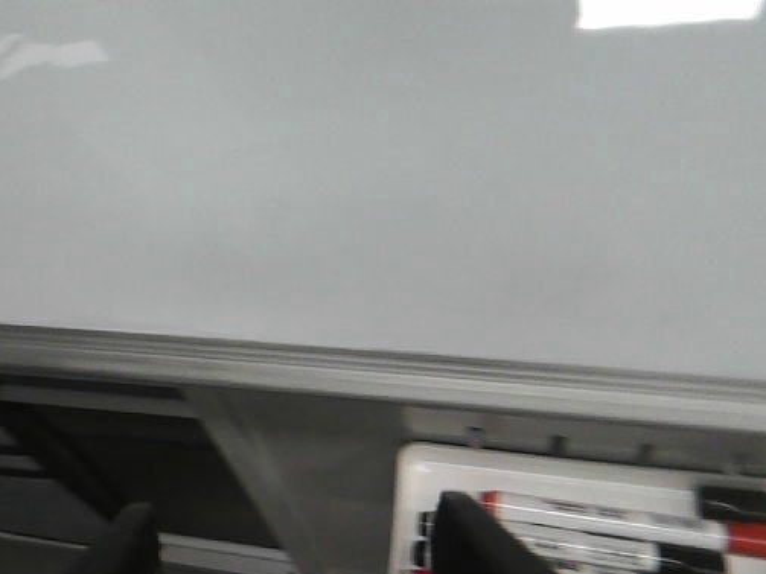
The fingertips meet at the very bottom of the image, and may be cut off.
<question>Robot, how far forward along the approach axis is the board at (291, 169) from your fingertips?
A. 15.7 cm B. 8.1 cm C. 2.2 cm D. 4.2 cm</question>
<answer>A.</answer>
